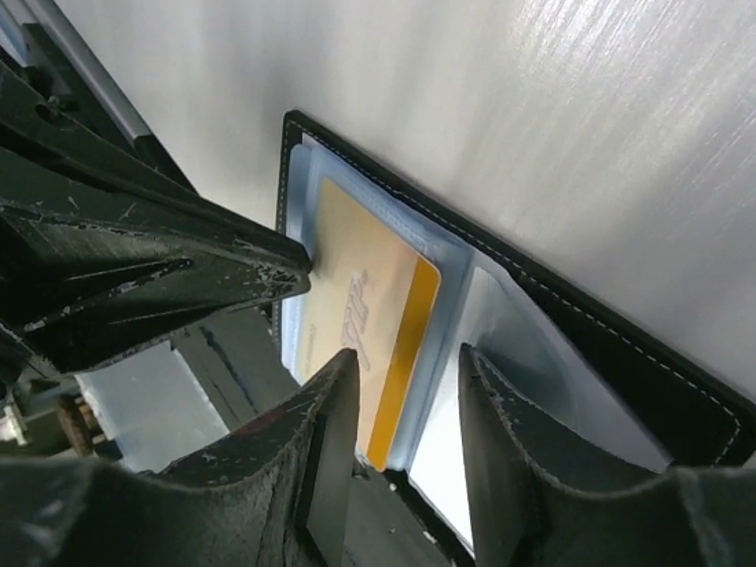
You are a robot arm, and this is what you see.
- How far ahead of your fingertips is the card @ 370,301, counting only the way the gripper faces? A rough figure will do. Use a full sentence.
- In the pointing direction, the distance still to close between the jaws and the card @ 370,301 is 2 centimetres.
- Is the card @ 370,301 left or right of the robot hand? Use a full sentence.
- In the photo, the card @ 370,301 is found to the left of the gripper.
